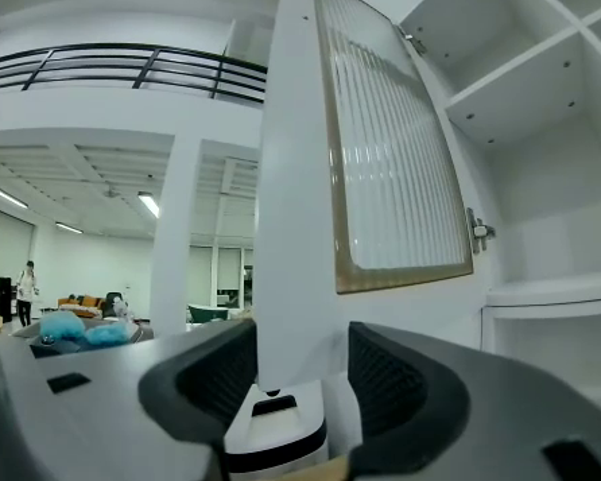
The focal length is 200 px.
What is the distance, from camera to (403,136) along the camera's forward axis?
0.607ft

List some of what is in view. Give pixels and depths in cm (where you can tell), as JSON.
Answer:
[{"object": "ribbed glass panel", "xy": [398, 154]}, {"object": "door", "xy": [294, 154]}, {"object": "hinge", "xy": [481, 231], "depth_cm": 21.8}]

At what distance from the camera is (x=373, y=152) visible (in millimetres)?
160

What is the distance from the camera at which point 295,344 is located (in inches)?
3.99

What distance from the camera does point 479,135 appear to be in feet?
1.00

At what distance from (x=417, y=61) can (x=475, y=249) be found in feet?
1.17

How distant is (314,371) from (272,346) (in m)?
0.03

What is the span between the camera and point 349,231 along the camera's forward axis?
0.14 m

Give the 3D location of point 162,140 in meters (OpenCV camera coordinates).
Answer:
(-1.148, -0.805, 1.386)

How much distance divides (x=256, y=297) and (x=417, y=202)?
169 mm

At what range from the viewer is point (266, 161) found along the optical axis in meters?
0.11

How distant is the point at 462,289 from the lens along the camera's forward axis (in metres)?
0.19

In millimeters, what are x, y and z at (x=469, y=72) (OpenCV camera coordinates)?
(465, -453, 349)

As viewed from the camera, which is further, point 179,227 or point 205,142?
point 205,142

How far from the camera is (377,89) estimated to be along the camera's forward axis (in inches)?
7.14

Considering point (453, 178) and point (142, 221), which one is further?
point (142, 221)

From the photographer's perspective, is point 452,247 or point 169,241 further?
point 169,241

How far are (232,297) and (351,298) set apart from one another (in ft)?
19.46
